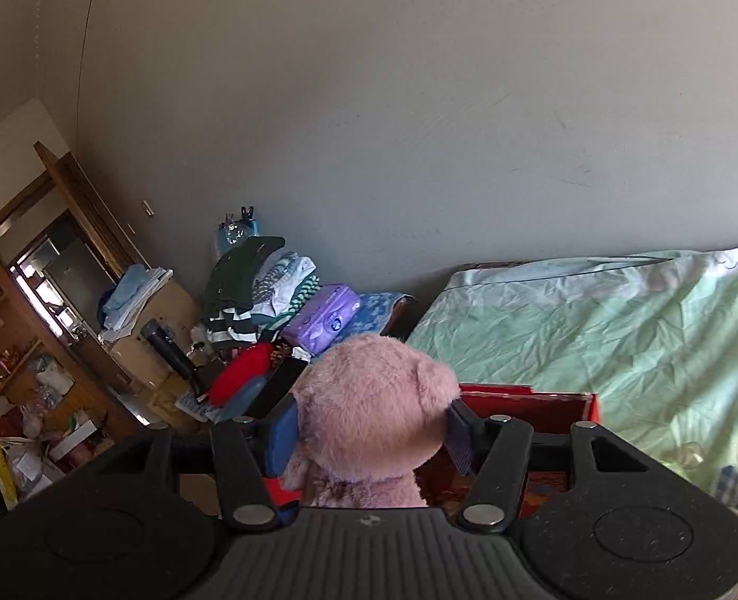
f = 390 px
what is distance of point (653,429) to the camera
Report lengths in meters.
0.291 meters
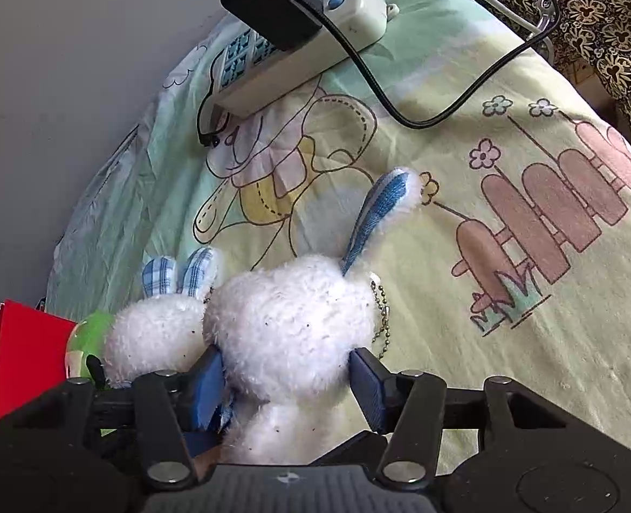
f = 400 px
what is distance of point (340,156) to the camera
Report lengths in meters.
0.244 meters
